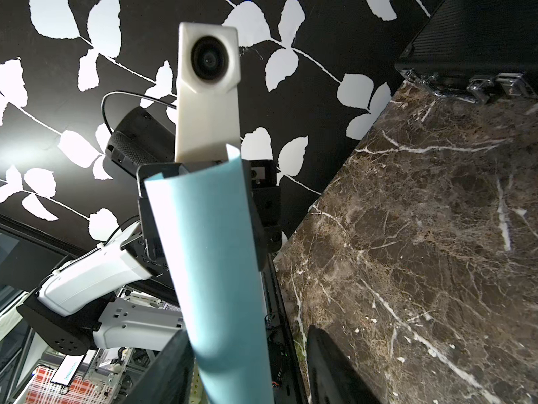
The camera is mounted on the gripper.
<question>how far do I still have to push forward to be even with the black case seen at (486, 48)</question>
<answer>That'd be 10.8 in.</answer>
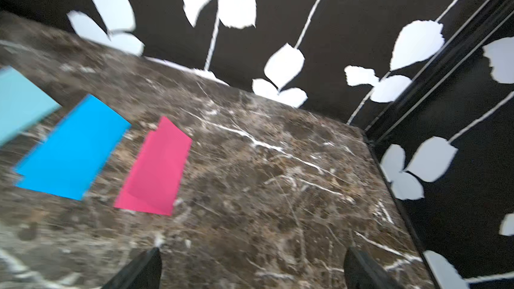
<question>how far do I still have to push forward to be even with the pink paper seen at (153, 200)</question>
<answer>That'd be 4.8 in.</answer>
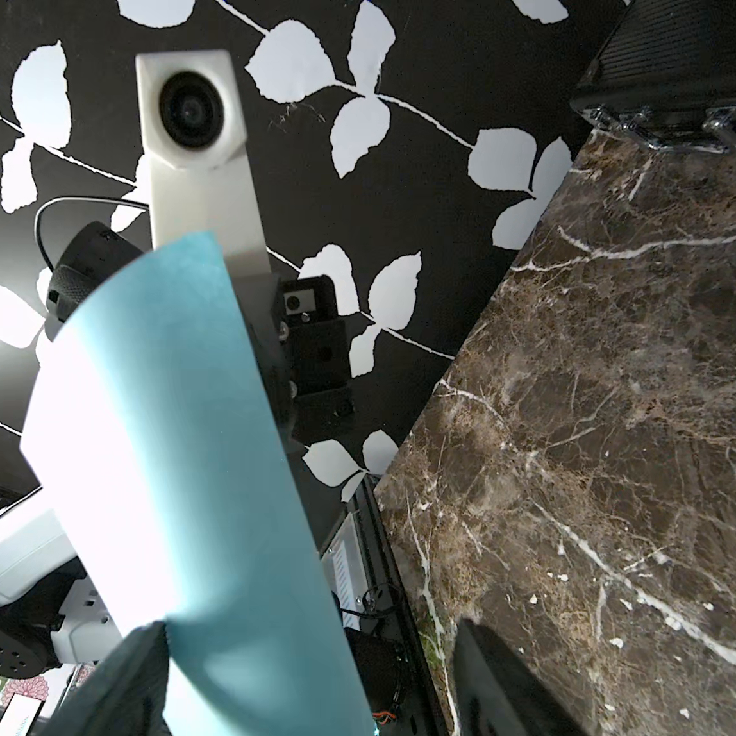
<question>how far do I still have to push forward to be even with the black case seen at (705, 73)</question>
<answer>That'd be 11.8 in.</answer>
